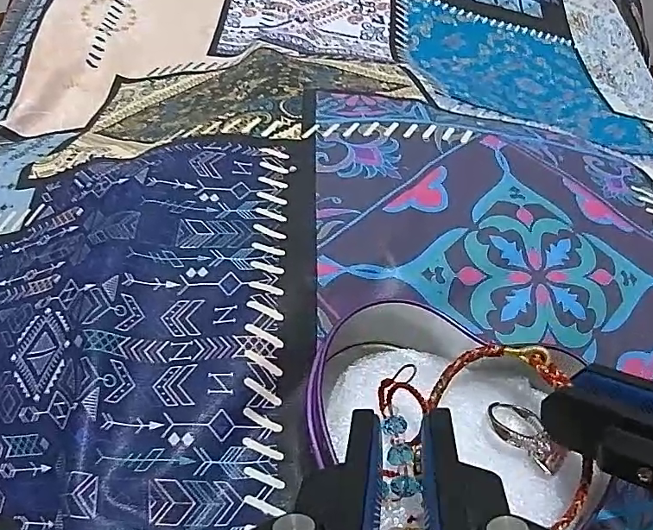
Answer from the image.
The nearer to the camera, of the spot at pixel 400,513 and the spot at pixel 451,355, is the spot at pixel 400,513.
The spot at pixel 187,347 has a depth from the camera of 183 mm.
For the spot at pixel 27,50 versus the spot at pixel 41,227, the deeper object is the spot at pixel 27,50.
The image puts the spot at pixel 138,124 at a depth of 323 mm.
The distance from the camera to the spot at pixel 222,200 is 230 mm.
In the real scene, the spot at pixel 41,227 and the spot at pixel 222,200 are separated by 95 mm, point to point.
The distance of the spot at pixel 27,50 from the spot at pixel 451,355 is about 425 mm.
